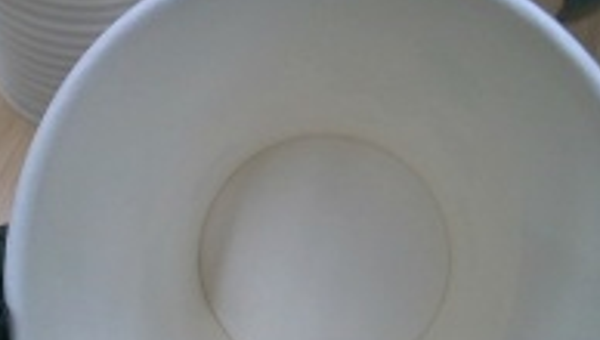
viewer distance to point 465,190 (cm) = 10.5
Distance (point 530,153, point 443,230) (cm) = 2.9
point 443,230 range from camera (cm) = 11.6
viewer distance to point 530,153 (cm) = 9.1
